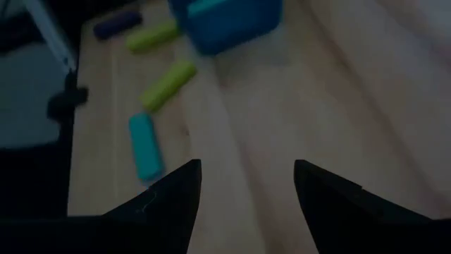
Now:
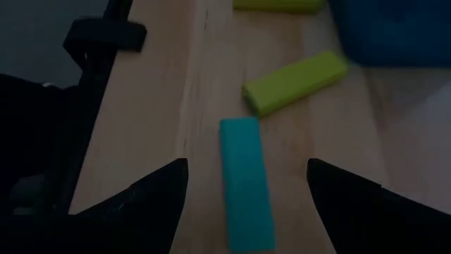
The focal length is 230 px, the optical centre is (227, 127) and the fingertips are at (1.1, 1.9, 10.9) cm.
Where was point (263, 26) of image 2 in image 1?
[151, 56]
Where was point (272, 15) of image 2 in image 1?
[156, 47]
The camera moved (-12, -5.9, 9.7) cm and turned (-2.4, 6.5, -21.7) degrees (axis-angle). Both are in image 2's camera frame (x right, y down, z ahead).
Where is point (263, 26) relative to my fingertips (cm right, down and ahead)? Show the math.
Match in image 1: (151, 56)
Lens distortion: small
Corrected for the turn = (151, 56) rotated by (2.4, -6.5, 21.7) degrees = (156, 13)
Shift in x = 156 − 263 = -107 px
Pixels from centre = 156 − 227 = -71 px
Depth = (focal length × move right − pixels from centre × move ahead) / shift = (230 × (-12) − (-71) × 9.7) / (-107) = (-2760 − (-688.7)) / (-107) = -2071.3 / (-107) = 19.4 cm
Right of the camera = (x − centre x) × depth / focal length = (263 − 227) × 19.4 / 230 = 3.0 cm
Down from the camera = (y − centre y) × depth / focal length = (26 − 127) × 19.4 / 230 = -8.5 cm
From the fingertips = (right, down, depth) − fingertips = (3.0, -8.5, 19.4) − (1.1, 1.9, 10.9) = (1.9, -10.4, 8.5) cm
Would the fingertips close on that exact spot? no
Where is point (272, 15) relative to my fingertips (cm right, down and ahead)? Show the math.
Match in image 1: (156, 47)
Lens distortion: small
Corrected for the turn = (156, 47) rotated by (2.4, -6.5, 21.7) degrees = (164, 6)
Shift in x = 164 − 272 = -108 px
Pixels from centre = 164 − 227 = -63 px
Depth = (focal length × move right − pixels from centre × move ahead) / shift = (230 × (-12) − (-63) × 9.7) / (-108) = (-2760 − (-611.1)) / (-108) = -2148.9 / (-108) = 19.9 cm
Right of the camera = (x − centre x) × depth / focal length = (272 − 227) × 19.9 / 230 = 3.9 cm
Down from the camera = (y − centre y) × depth / focal length = (15 − 127) × 19.9 / 230 = -9.7 cm
From the fingertips = (right, down, depth) − fingertips = (3.9, -9.7, 19.9) − (1.1, 1.9, 10.9) = (2.8, -11.6, 9.0) cm
Would the fingertips close on that exact spot? no
